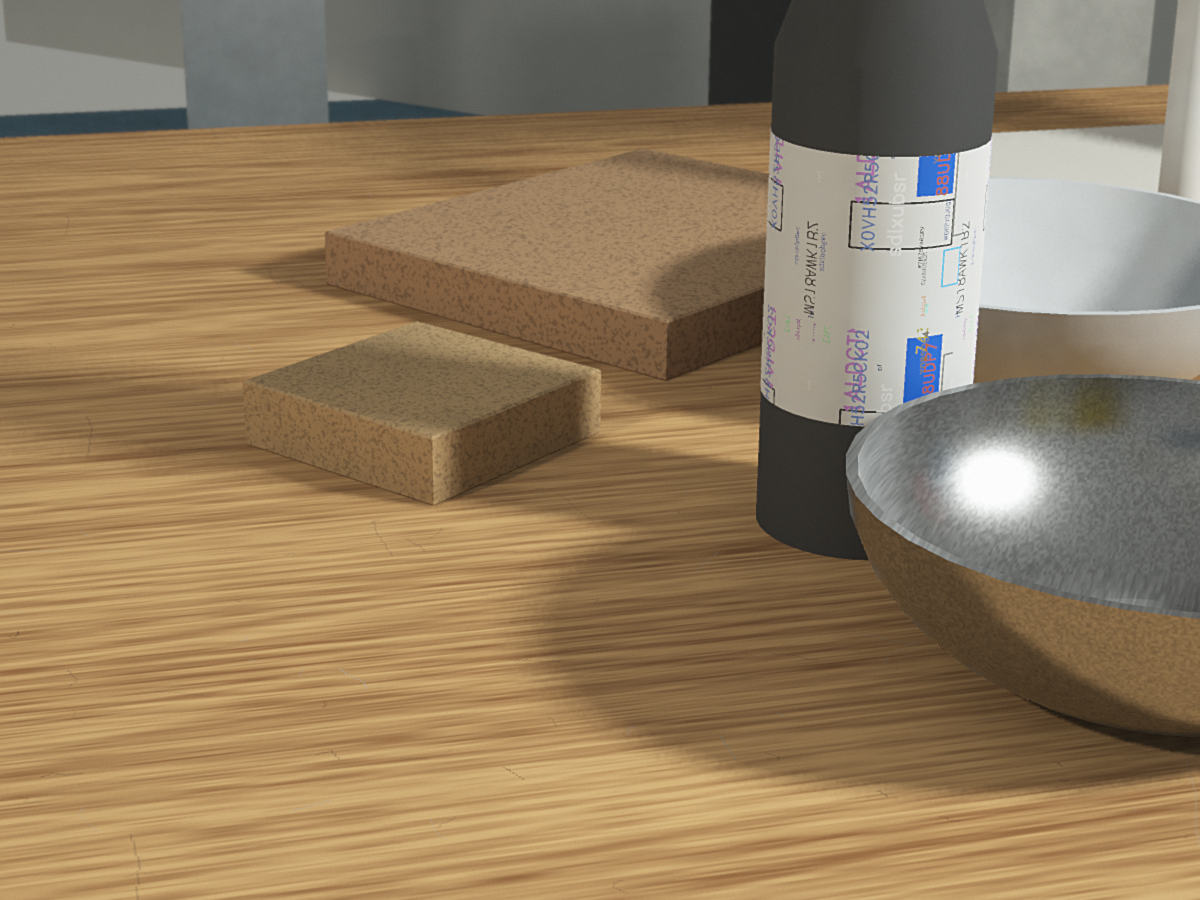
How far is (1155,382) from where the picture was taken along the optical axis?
58.3 cm

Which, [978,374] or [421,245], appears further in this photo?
[421,245]

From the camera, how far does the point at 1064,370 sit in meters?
0.659

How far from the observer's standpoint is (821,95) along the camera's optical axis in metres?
0.550

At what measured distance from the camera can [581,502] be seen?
628 millimetres

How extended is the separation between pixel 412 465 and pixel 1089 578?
198 mm

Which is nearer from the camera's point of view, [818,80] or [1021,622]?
[1021,622]

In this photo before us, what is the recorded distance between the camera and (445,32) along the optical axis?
16.103ft

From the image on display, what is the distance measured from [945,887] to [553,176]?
0.528 m

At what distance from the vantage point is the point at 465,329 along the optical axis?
783 millimetres

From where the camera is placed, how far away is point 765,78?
114.62 inches

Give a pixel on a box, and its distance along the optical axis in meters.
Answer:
(422, 410), 0.637 meters

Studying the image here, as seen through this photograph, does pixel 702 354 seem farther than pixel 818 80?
Yes

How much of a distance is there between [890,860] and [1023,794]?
0.142 feet

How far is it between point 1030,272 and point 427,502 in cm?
28.3

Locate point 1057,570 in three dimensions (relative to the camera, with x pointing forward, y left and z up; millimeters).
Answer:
(569, -124, -33)

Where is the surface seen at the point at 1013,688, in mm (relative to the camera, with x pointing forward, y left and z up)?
(487, -95, -55)

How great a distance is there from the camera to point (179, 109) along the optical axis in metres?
4.946
